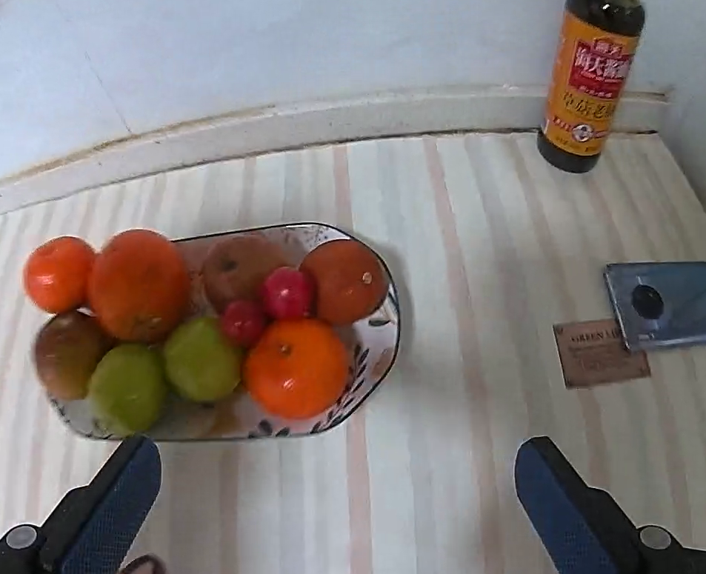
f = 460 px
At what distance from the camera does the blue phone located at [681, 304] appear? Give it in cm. About 29.8 centimetres
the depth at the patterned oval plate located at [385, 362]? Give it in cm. About 27.7 centimetres
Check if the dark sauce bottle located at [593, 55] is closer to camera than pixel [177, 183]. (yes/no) Yes
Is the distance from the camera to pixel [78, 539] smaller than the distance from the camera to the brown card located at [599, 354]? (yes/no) Yes
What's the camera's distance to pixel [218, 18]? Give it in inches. About 11.9 inches
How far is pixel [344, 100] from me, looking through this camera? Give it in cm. About 38.5 centimetres
